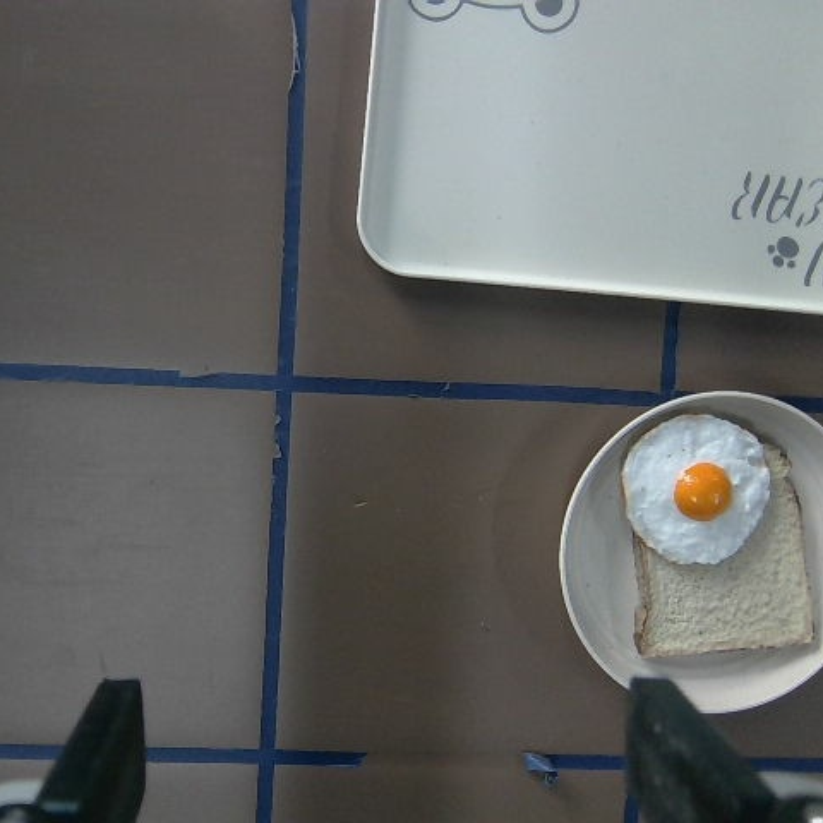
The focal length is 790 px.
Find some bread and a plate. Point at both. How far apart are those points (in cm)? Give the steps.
Bread: at (748, 600), depth ~ 49.5 cm
Plate: at (720, 681), depth ~ 50.2 cm
Difference across the image ~ 5.5 cm
Depth difference = 50.2 - 49.5 = 0.7 cm
Straight-line distance = sqrt(difference across the image**2 + depth difference**2) = sqrt(5.5**2 + 0.7**2) = 5.5 cm
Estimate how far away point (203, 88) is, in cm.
47.6
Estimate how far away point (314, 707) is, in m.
0.508
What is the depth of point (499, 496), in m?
0.502
